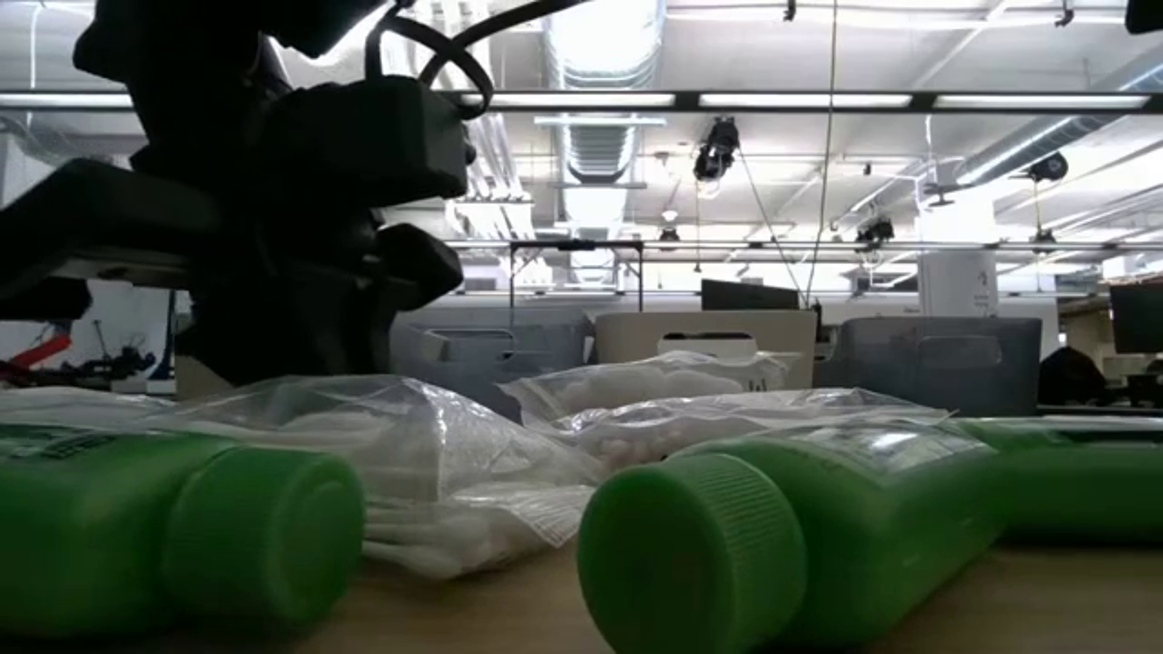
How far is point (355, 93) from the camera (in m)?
0.196
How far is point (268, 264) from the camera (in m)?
0.189
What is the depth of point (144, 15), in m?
0.213
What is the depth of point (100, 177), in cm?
13.7
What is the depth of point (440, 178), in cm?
22.0
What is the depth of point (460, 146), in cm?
22.6
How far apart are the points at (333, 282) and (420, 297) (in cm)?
10.7
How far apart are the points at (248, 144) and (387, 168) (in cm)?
5.1
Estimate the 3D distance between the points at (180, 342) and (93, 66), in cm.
14.1
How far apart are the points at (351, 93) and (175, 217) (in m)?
0.074
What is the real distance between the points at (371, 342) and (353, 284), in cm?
2.7
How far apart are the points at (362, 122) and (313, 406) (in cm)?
9.9
